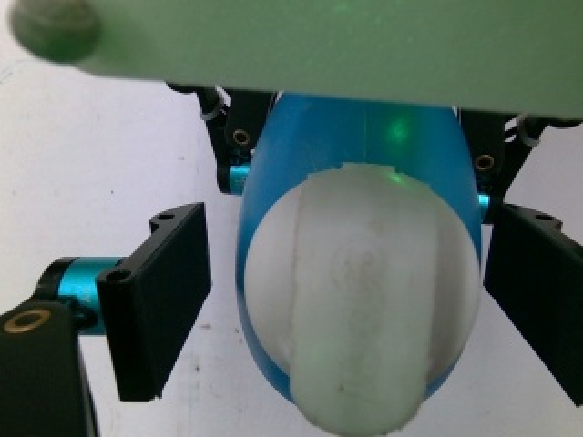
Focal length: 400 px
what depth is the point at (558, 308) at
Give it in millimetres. 94 millimetres
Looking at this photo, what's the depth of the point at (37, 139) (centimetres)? 31.9 centimetres
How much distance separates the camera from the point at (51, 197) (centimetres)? 31.6 centimetres
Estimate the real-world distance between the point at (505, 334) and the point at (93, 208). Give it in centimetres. 30.9 centimetres
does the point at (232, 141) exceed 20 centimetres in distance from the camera no
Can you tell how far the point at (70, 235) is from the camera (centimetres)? 31.2 centimetres
